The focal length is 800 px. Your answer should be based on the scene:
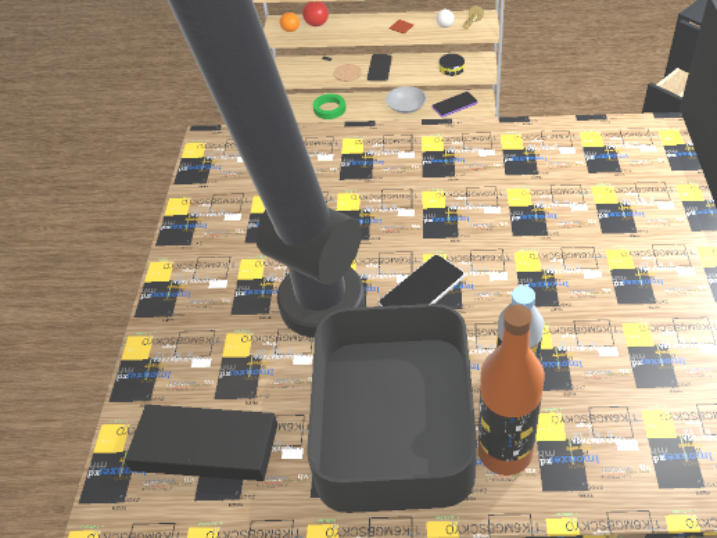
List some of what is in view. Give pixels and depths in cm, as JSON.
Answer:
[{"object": "phone", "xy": [425, 283], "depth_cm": 128.2}, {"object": "bin", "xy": [391, 409], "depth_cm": 114.4}, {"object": "box", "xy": [203, 443], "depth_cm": 110.7}, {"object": "bottle", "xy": [511, 398], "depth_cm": 92.4}]

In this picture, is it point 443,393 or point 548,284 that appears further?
point 548,284

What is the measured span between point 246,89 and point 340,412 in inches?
19.56

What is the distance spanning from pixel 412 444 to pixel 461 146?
2.070 ft

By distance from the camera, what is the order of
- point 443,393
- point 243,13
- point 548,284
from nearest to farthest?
point 243,13, point 443,393, point 548,284

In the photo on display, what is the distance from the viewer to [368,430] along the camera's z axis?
1.13 metres

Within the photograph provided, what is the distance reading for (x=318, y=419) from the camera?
110.3cm

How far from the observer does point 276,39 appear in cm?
249.4

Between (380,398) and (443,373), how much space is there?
3.89 inches

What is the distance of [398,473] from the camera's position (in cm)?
108.0

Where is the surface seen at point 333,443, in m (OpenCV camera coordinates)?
(-0.033, 0.239, 1.120)

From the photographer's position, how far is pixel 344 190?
57.15 inches

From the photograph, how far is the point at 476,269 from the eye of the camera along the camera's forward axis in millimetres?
1302

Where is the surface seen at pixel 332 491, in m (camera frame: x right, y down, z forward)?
(-0.031, 0.277, 1.015)

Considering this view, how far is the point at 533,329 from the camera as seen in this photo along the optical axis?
3.395 ft

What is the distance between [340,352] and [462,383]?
0.19 m

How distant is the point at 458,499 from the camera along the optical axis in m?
1.04
